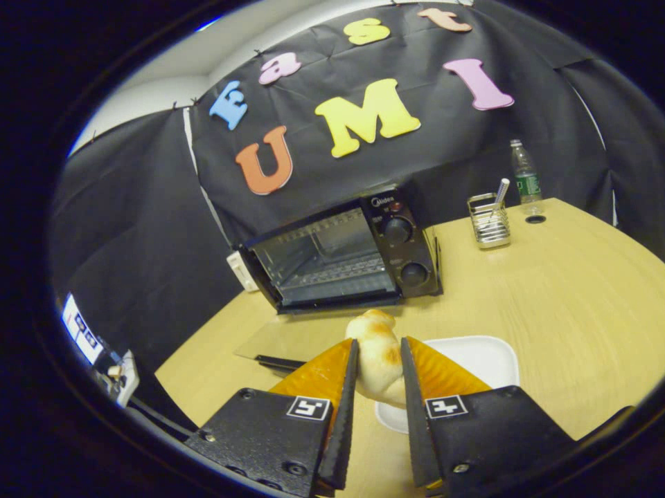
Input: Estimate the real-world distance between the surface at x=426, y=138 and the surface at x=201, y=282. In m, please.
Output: 1.261
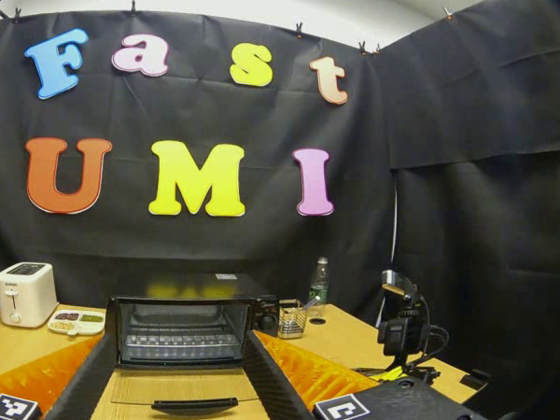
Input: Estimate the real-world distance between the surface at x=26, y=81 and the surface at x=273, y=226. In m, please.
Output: 1.158
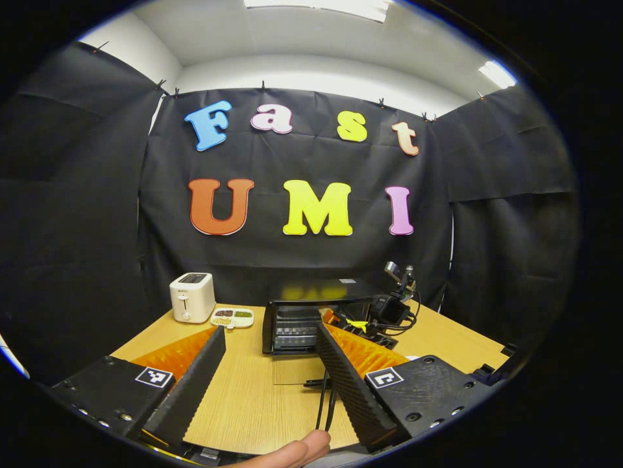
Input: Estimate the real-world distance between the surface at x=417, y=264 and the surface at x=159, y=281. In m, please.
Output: 1.410
